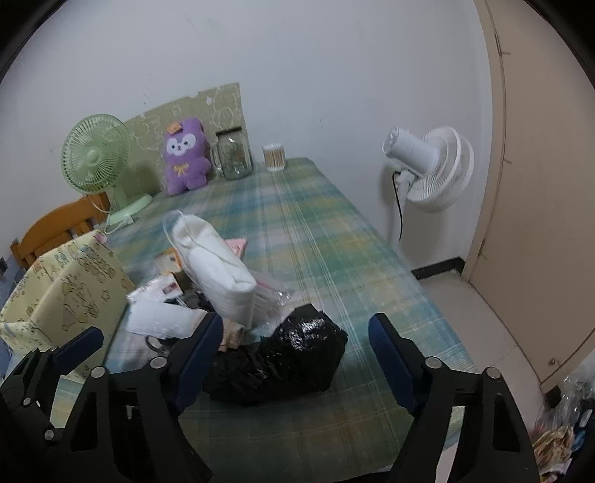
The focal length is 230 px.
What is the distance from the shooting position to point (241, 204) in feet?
1.371

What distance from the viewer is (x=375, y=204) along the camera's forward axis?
81.7cm

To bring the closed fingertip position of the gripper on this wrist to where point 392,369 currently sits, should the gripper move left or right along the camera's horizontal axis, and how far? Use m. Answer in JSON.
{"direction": "right", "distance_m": 0.039}

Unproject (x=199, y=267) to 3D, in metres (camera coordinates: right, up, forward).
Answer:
(-0.069, -0.008, 0.154)

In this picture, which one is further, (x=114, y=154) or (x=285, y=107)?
(x=285, y=107)

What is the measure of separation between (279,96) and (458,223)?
1007 mm

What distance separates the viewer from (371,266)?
23.3 centimetres

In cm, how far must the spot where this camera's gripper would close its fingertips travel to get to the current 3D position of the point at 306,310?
1.4

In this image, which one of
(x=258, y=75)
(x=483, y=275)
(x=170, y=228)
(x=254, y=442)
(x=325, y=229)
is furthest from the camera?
(x=483, y=275)

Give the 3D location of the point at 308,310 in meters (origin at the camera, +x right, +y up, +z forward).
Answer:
(0.008, -0.034, 0.141)

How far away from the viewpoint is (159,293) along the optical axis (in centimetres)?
17.1

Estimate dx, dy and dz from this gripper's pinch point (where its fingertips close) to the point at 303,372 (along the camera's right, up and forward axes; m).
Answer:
(0.004, -0.035, -0.001)

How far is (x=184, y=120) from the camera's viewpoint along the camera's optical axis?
1.752 ft

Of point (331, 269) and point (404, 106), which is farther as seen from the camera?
point (404, 106)

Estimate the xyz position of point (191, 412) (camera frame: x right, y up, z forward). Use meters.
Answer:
(-0.078, -0.117, 0.129)

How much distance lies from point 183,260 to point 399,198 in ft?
2.118

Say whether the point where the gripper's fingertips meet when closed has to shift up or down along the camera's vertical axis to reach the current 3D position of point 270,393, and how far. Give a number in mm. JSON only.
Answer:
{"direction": "down", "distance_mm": 52}

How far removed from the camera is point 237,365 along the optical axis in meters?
0.135

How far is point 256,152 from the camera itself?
64.6 centimetres

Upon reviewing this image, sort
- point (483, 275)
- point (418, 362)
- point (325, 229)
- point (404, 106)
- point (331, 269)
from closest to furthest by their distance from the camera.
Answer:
point (418, 362), point (331, 269), point (325, 229), point (404, 106), point (483, 275)

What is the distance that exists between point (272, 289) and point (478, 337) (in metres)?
1.123

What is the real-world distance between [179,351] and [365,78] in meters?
0.805

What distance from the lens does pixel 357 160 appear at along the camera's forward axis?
707mm

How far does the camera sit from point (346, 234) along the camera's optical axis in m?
0.289

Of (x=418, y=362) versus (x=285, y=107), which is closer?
(x=418, y=362)

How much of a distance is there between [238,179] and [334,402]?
558 mm

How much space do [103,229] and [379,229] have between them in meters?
0.976
